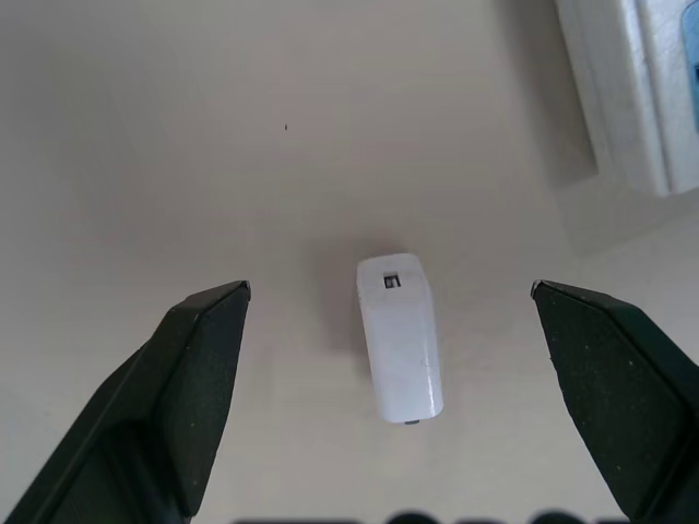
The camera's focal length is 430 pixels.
Prompt: Which has the larger depth value, the white charger at (401, 337) or point (592, 372)?
A. the white charger at (401, 337)
B. point (592, 372)
Response: A.

Prompt: Which has the larger depth value, the power strip at (628, 87) or point (524, 60)?
A. point (524, 60)
B. the power strip at (628, 87)
Response: A.

Prompt: Which has the larger depth value, point (611, 72) or point (529, 73)?
A. point (611, 72)
B. point (529, 73)
Response: B.

Prompt: Which has the larger depth value, point (617, 90) or point (588, 430)?
A. point (617, 90)
B. point (588, 430)
Response: A.

Prompt: Estimate the camera's range to point (205, 309).
A. 18 mm
B. 78 mm
C. 38 mm
D. 160 mm
Response: B.

Prompt: If I drew a straight line from point (205, 309) to the white charger at (401, 337), how long would it be?
A. 127 mm
B. 42 mm
C. 73 mm
Response: C.

Prompt: Between the power strip at (628, 87) and point (611, 72), how far is it? (Unit: millimetres) A rough figure will do.
Response: 8 mm

